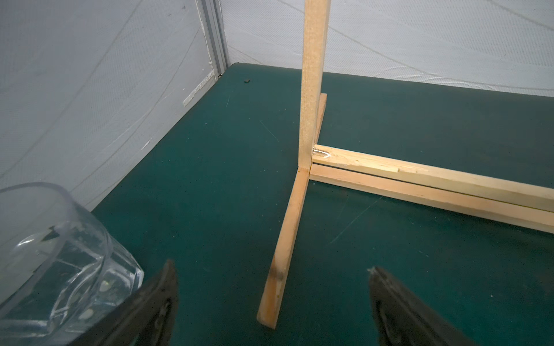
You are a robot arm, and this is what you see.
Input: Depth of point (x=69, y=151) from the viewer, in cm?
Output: 22.9 cm
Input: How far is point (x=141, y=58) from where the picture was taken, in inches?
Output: 11.1 in
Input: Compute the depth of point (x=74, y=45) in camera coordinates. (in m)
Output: 0.213 m
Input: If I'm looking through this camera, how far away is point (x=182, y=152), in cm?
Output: 25.7 cm
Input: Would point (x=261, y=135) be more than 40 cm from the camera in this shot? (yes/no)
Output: no
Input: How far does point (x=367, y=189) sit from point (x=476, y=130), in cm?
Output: 19.9 cm
